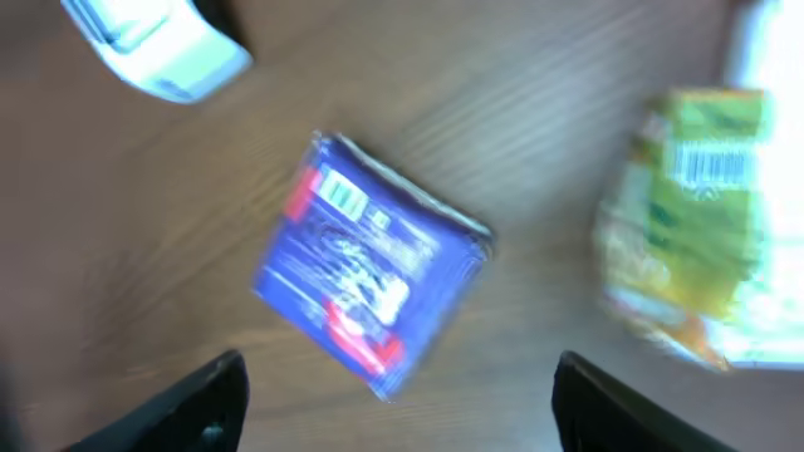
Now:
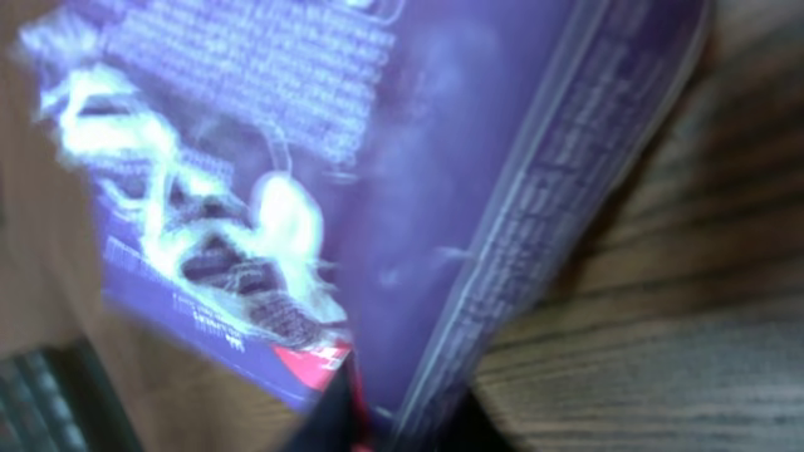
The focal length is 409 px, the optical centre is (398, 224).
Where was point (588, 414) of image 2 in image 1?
[443, 370]
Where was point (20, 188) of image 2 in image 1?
out of view
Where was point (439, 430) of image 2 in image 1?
on the gripper
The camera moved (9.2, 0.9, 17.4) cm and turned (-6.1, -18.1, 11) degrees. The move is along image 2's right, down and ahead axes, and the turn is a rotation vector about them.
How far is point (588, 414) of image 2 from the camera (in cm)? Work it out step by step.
In image 1: (443, 370)
Lens distortion: small
With the camera's turn undone = (443, 370) rotated by (6.1, 18.1, -11) degrees = (605, 310)
Disparity in y = 310 - 414 = -104 px
Pixels from centre = 310 - 224 = 86 px
Depth = (focal length * move down - pixels from centre * move ahead) / disparity = (409 * 0.9 - 86 * 17.4) / (-104) = (368.1 - 1496.4) / (-104) = -1128.3 / (-104) = 10.8 cm
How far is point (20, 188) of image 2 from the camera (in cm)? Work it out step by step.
In image 1: out of view, so can't triangulate
Depth by eye: about 49.1 cm
